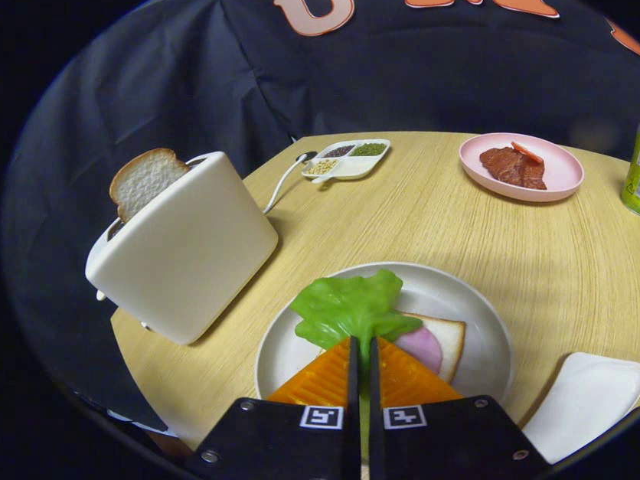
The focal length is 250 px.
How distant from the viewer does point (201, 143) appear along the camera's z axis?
0.82 m

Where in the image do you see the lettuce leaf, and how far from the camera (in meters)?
(351, 307), 0.163 meters

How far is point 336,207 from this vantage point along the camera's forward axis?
0.38 meters

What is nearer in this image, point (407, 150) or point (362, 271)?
point (362, 271)

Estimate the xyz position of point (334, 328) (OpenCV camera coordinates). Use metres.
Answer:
(0.007, 0.066, 0.155)

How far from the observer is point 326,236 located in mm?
335

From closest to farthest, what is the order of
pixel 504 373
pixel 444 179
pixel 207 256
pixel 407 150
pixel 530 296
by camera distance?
1. pixel 504 373
2. pixel 530 296
3. pixel 207 256
4. pixel 444 179
5. pixel 407 150

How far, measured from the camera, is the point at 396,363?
10.9cm

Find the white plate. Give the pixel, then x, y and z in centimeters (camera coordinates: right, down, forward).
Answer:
(481, 312), at (12.2, 6.6, 15.8)

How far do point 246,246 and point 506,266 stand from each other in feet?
0.94

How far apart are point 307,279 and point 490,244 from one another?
210mm

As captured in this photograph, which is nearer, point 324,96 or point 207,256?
point 207,256

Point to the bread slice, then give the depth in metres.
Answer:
(447, 340), 0.149 metres

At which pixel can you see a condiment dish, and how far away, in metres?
(347, 158), 0.456 metres

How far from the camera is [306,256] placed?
1.055 ft

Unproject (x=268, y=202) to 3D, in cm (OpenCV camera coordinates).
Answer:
(-10.2, -8.2, 47.7)

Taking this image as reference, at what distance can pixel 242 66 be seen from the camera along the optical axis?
716mm

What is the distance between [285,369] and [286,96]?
967 millimetres

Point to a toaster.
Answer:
(190,248)

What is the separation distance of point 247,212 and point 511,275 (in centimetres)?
29.2

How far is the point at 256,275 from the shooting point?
1.067 feet

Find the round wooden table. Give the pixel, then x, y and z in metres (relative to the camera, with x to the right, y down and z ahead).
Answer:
[451,229], at (0.149, -0.014, 0.259)

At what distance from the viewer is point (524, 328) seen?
5.73 inches
